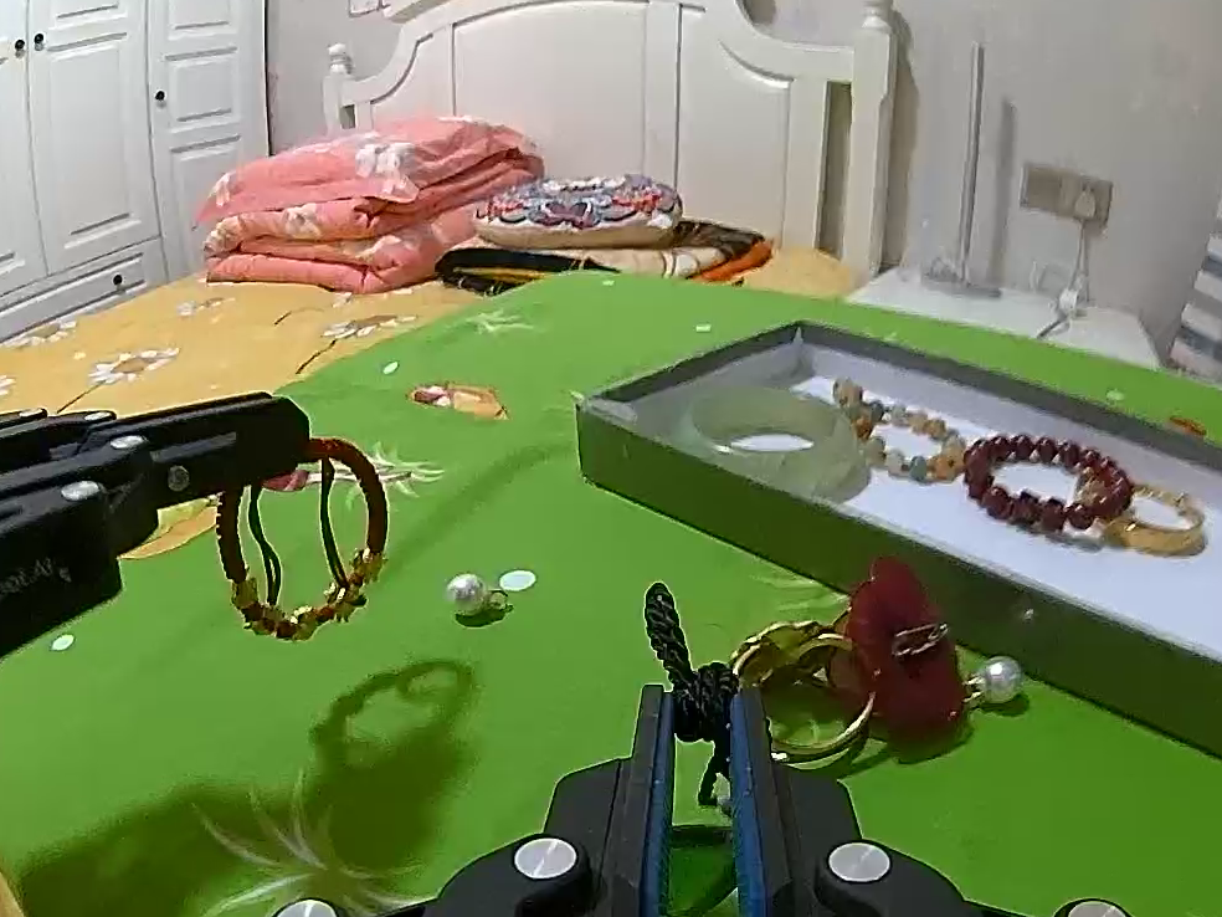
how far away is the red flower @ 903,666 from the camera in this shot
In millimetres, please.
About 193 mm from the camera.
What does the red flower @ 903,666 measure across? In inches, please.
Probably around 1.3 in.
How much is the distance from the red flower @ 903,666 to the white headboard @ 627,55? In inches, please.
They're about 64.4 in apart.
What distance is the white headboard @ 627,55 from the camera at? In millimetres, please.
The depth is 1431 mm.
